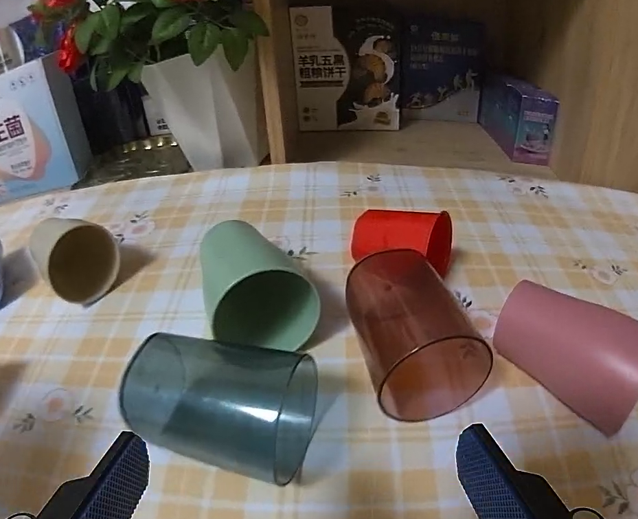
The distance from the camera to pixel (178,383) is 18.9 cm.
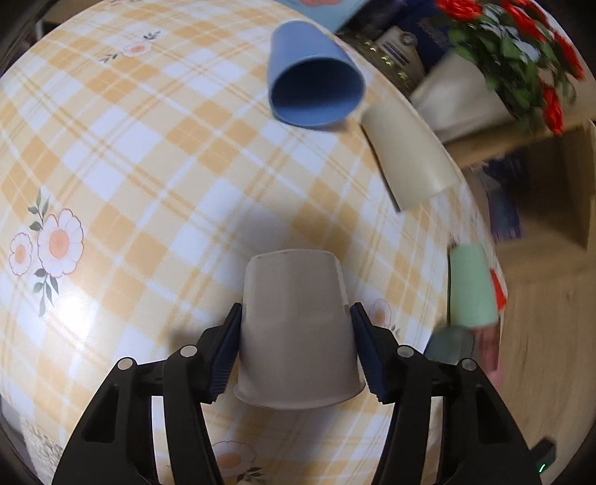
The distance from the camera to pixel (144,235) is 10.5 cm.
